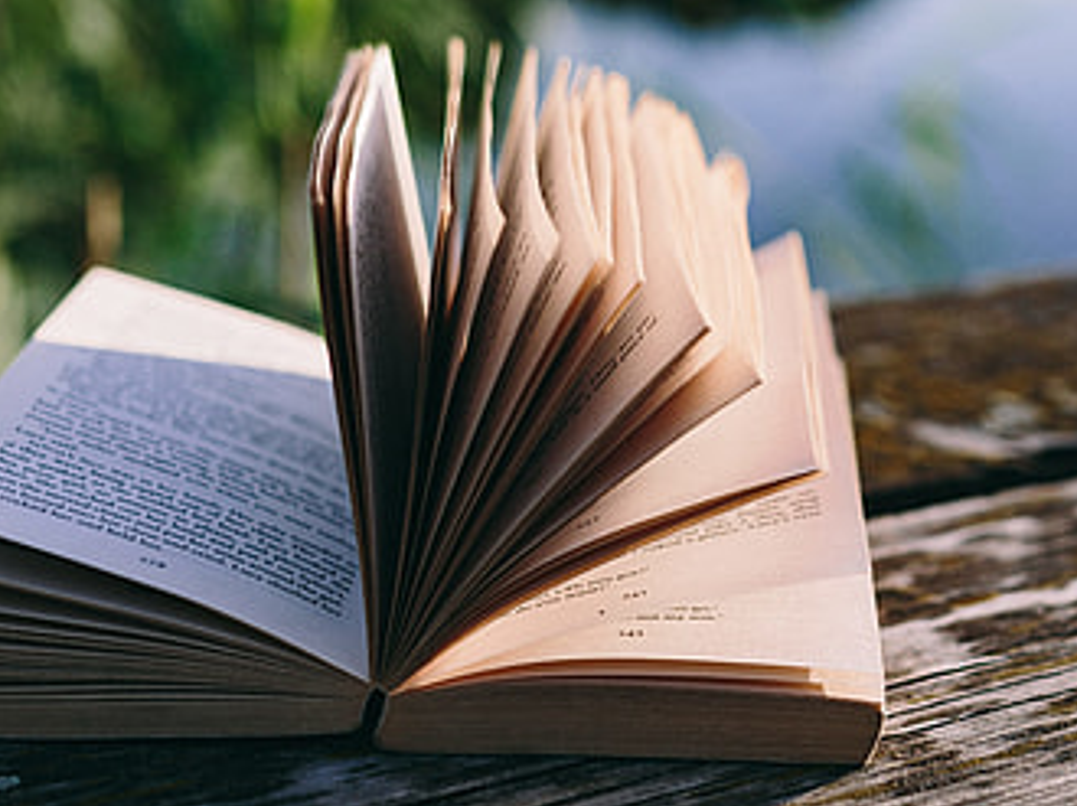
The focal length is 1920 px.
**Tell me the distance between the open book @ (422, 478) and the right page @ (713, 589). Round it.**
approximately 0.06 m

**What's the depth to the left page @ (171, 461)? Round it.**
approximately 0.42 m

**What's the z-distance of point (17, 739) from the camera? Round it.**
approximately 0.38 m

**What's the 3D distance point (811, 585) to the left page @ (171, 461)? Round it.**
approximately 0.14 m

